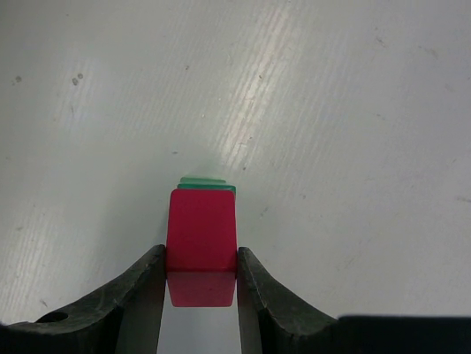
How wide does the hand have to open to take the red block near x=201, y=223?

Around 2.8 cm, I'd say.

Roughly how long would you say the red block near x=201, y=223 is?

Approximately 5.6 cm.

